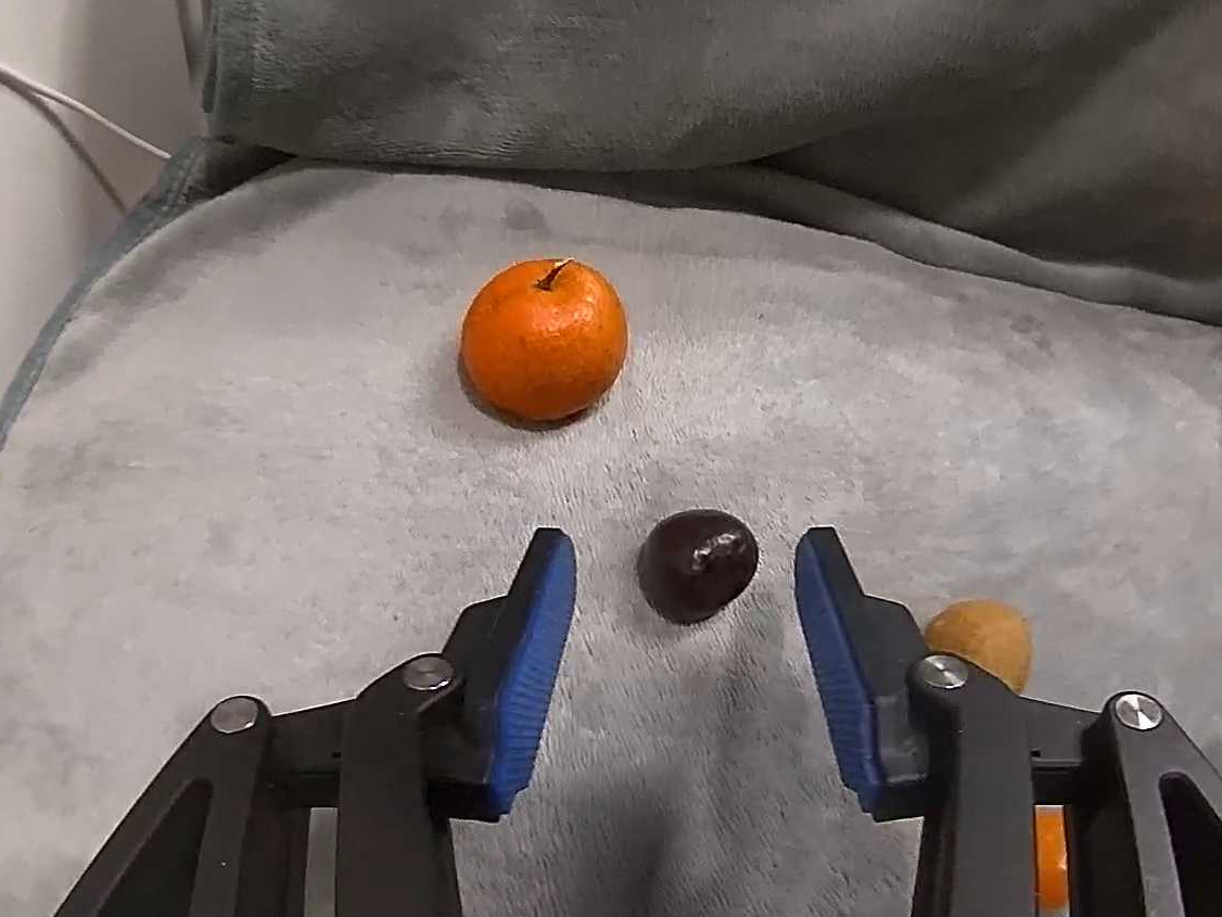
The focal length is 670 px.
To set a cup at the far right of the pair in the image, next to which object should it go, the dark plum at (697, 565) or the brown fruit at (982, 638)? the brown fruit
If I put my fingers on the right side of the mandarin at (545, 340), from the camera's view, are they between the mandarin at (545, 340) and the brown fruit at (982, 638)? yes
